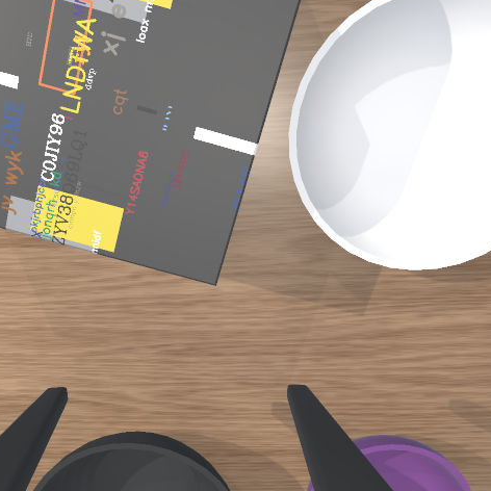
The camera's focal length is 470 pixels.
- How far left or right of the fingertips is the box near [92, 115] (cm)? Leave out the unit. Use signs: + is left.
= 2.7
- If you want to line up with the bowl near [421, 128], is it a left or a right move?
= right
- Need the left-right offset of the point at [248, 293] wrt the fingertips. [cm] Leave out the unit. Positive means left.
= -3.0
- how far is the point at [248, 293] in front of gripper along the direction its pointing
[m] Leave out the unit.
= 0.076
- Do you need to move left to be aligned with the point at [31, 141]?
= yes
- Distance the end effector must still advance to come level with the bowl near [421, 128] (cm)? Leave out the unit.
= 6.9
